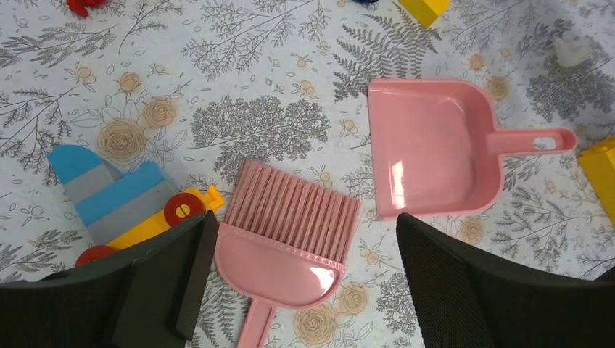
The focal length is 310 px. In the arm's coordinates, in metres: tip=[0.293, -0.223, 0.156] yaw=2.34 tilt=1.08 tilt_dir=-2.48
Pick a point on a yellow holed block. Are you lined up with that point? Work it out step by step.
Yellow holed block: pixel (596, 159)
Spot straight below the gripper: (274, 227)
Error right in the picture ≈ 0.362 m
Error up in the picture ≈ 0.079 m
Picture right, in the arm's axes = (cos(yaw), sin(yaw)) = (cos(2.34), sin(2.34)) = (-0.696, 0.718)
Picture up, in the arm's axes = (-sin(yaw), cos(yaw)) = (-0.718, -0.696)
Move = error right · picture right + error up · picture up = 0.362 · (-0.696, 0.718) + 0.079 · (-0.718, -0.696) = (-0.309, 0.205) m
Target = tip + move = (0.293, -0.223) + (-0.309, 0.205) = (-0.016, -0.018) m
Length of the move = √((-0.309)² + 0.205²) = 0.371 m
Lined up (within 0.02 m)? 0.371 ≥ 0.02, so no
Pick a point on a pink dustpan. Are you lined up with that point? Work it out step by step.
Pink dustpan: pixel (441, 143)
Spot straight below the gripper: (274, 227)
Error right in the picture ≈ 0.177 m
Error up in the picture ≈ 0.093 m
Picture right, in the arm's axes = (cos(yaw), sin(yaw)) = (cos(2.34), sin(2.34)) = (-0.696, 0.718)
Picture up, in the arm's axes = (-sin(yaw), cos(yaw)) = (-0.718, -0.696)
Move = error right · picture right + error up · picture up = 0.177 · (-0.696, 0.718) + 0.093 · (-0.718, -0.696) = (-0.190, 0.062) m
Target = tip + move = (0.293, -0.223) + (-0.190, 0.062) = (0.103, -0.161) m
Length of the move = √((-0.190)² + 0.062²) = 0.200 m
Lined up (within 0.02 m)? 0.200 ≥ 0.02, so no
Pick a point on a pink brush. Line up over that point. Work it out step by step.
Pink brush: pixel (287, 228)
Spot straight below the gripper: (274, 227)
Error right in the picture ≈ 0.012 m
Error up in the picture ≈ -0.001 m
Picture right, in the arm's axes = (cos(yaw), sin(yaw)) = (cos(2.34), sin(2.34)) = (-0.696, 0.718)
Picture up, in the arm's axes = (-sin(yaw), cos(yaw)) = (-0.718, -0.696)
Move = error right · picture right + error up · picture up = 0.012 · (-0.696, 0.718) + (-0.001) · (-0.718, -0.696) = (-0.008, 0.009) m
Target = tip + move = (0.293, -0.223) + (-0.008, 0.009) = (0.285, -0.214) m
Length of the move = √((-0.008)² + 0.009²) = 0.012 m
Already lined up (within 0.02 m)? 0.012 < 0.02, so yes
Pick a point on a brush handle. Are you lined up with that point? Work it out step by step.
Brush handle: pixel (261, 313)
Spot straight below the gripper: (274, 227)
Error right in the picture ≈ -0.009 m
Error up in the picture ≈ -0.075 m
Picture right, in the arm's axes = (cos(yaw), sin(yaw)) = (cos(2.34), sin(2.34)) = (-0.696, 0.718)
Picture up, in the arm's axes = (-sin(yaw), cos(yaw)) = (-0.718, -0.696)
Move = error right · picture right + error up · picture up = -0.009 · (-0.696, 0.718) + (-0.075) · (-0.718, -0.696) = (0.060, 0.046) m
Target = tip + move = (0.293, -0.223) + (0.060, 0.046) = (0.353, -0.177) m
Length of the move = √(0.060² + 0.046²) = 0.076 m
Lined up (within 0.02 m)? 0.076 ≥ 0.02, so no
